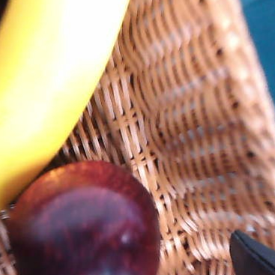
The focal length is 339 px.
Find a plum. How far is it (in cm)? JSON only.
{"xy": [85, 243], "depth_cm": 11.1}
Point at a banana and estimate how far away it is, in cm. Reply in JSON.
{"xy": [2, 130], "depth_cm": 12.0}
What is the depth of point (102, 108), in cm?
17.4
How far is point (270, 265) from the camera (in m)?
0.10
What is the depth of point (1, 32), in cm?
12.5
